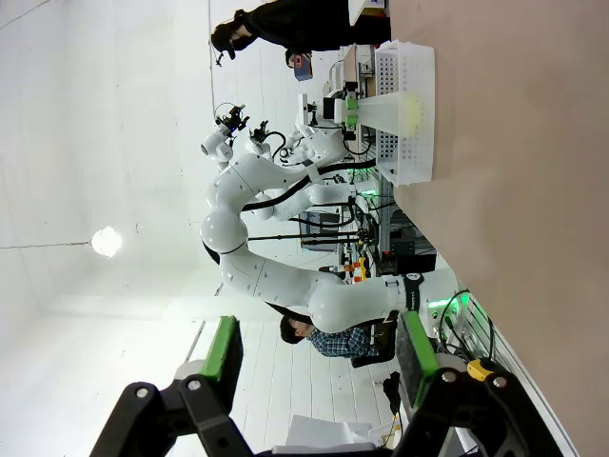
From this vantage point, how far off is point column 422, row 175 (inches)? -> 25.9 inches
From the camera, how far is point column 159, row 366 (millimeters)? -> 3113 millimeters
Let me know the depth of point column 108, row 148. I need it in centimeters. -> 435.7 centimeters
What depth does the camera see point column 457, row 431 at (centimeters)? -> 65.5 centimeters
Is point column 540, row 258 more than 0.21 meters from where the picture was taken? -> yep
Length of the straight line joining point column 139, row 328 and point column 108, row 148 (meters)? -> 2.658 meters
